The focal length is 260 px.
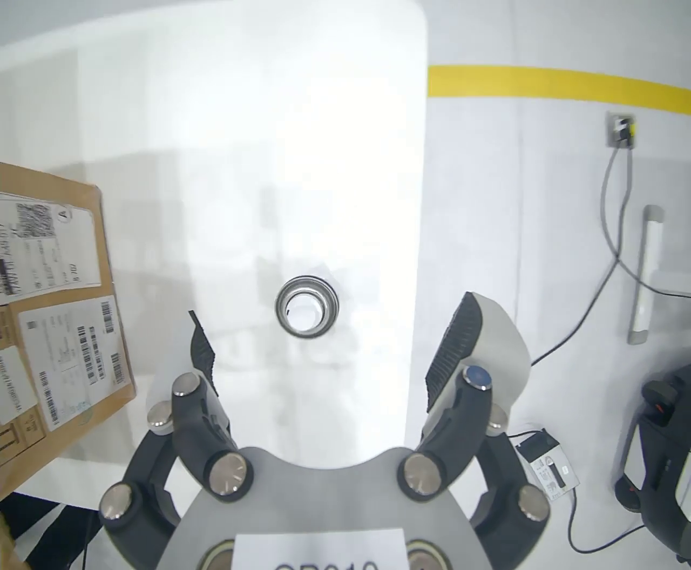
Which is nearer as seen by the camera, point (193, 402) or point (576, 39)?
point (193, 402)

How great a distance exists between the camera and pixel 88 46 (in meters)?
0.230

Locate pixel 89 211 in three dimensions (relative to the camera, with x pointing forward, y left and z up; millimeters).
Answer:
(243, 242, 69)

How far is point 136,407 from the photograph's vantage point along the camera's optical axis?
0.294 m

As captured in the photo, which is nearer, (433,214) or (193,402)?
(193,402)

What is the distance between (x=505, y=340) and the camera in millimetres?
80

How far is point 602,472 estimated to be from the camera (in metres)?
0.934

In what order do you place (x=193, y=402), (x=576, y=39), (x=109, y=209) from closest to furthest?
1. (x=193, y=402)
2. (x=109, y=209)
3. (x=576, y=39)

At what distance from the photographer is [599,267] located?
0.846m

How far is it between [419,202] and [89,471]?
0.514 meters

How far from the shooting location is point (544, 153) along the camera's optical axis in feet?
2.631

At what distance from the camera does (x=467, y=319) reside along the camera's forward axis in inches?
3.53

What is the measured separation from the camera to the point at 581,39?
0.757 meters

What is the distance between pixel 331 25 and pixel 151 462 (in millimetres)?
336

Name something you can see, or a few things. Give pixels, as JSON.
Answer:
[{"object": "metal ring", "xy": [306, 306]}]

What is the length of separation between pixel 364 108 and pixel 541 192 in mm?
878

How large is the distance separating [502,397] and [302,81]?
288 mm

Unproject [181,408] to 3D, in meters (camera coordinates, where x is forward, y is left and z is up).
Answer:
(0.074, 0.044, -0.036)
